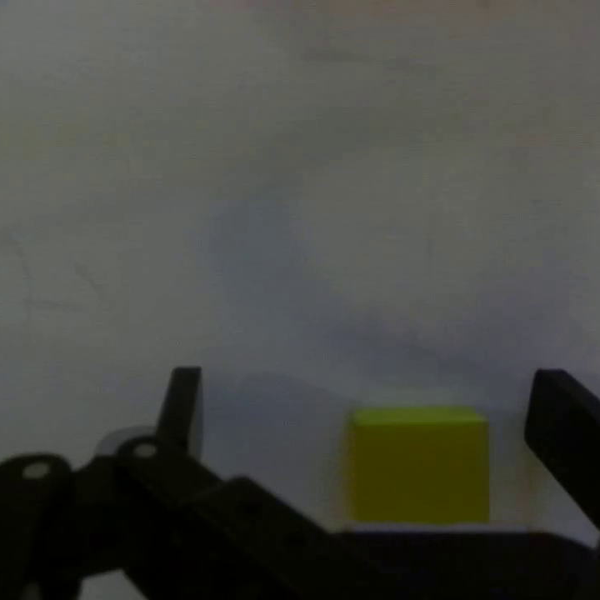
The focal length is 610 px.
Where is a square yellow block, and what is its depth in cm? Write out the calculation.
Pixel: (417, 473)
Edge pixels: (347, 465), (488, 465)
Size in pixels = 488 - 347 = 141 px
Real size ≈ 3.6 cm
Depth = focal length · real size / size in pixels = 610 · 3.6 / 141 = 15.6 cm
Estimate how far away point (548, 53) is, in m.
0.159
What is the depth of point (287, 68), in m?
0.163
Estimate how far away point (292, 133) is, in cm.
16.3
